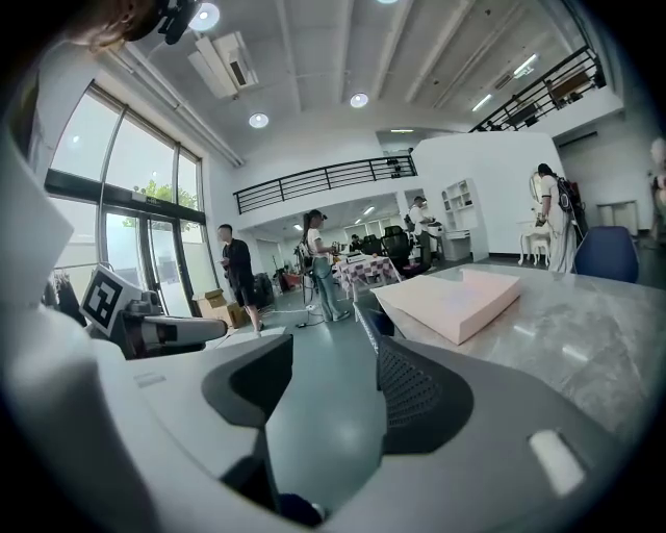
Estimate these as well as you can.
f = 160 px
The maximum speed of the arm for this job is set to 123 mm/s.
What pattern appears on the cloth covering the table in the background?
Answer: A checked pattern
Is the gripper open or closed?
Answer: The gripper is open.
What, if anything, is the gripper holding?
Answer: Nothing
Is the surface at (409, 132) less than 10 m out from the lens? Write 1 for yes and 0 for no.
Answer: 1
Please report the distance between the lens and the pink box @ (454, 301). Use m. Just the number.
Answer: 0.40
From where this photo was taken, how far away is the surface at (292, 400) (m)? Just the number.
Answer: 0.91
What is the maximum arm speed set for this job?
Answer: The maximum arm speed is set to 123 mm/s.
